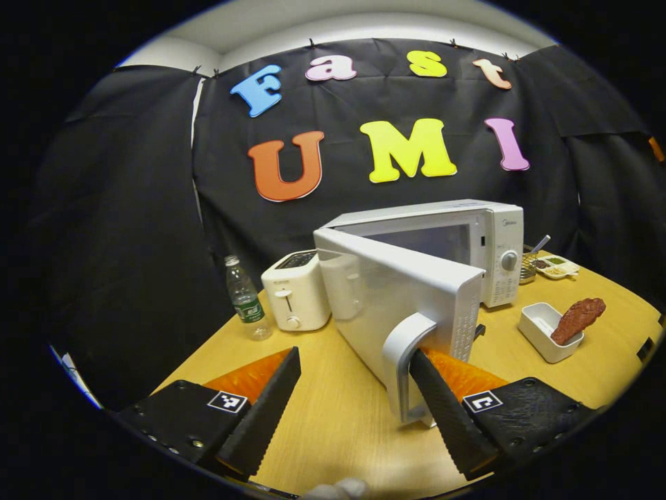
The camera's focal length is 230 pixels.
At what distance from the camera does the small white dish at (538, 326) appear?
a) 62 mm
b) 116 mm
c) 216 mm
c

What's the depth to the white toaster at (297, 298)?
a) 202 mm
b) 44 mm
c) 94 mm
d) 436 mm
d

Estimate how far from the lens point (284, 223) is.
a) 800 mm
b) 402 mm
a

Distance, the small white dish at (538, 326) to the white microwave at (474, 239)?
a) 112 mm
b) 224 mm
b

